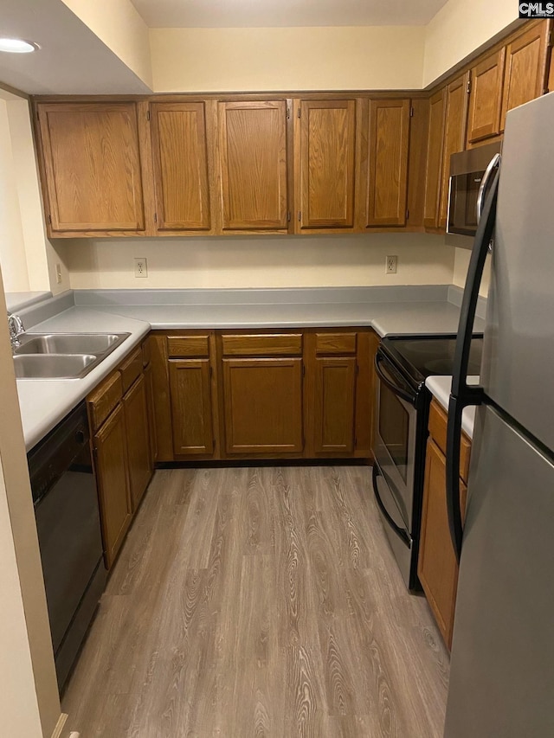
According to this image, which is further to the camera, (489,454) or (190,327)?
(190,327)

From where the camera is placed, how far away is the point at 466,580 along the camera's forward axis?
1278 mm

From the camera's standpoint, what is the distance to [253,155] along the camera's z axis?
118 inches

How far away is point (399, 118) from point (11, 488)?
268 centimetres

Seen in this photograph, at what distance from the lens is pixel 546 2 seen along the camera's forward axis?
1566 millimetres

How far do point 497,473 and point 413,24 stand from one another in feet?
8.96

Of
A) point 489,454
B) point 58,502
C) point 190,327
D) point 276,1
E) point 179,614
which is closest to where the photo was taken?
point 489,454

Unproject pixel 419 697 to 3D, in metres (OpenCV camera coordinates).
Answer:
(0.44, 1.02, 1.71)

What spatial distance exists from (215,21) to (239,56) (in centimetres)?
20

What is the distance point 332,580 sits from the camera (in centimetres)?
226

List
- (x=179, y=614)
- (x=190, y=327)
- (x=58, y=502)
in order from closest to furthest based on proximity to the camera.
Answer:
(x=58, y=502)
(x=179, y=614)
(x=190, y=327)

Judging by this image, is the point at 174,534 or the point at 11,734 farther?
the point at 174,534

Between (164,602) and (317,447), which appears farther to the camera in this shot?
(317,447)

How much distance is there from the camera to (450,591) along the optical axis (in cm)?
168

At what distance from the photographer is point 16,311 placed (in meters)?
2.68

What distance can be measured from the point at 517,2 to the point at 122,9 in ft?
5.18

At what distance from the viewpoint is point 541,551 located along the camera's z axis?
0.92 metres

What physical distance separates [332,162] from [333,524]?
1.91m

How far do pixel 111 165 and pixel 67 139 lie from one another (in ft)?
0.85

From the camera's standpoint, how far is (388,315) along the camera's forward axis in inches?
122

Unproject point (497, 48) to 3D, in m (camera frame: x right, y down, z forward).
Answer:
(0.83, -1.21, 2.08)

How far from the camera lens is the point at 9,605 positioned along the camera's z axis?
1.28 m

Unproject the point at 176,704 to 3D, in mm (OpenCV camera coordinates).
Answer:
(-312, 1039, 1704)
